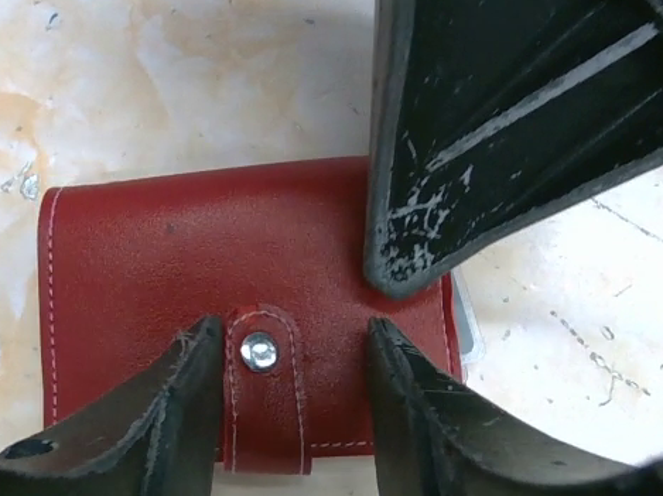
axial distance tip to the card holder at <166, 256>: 1.7 cm.
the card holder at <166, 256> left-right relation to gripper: Left.
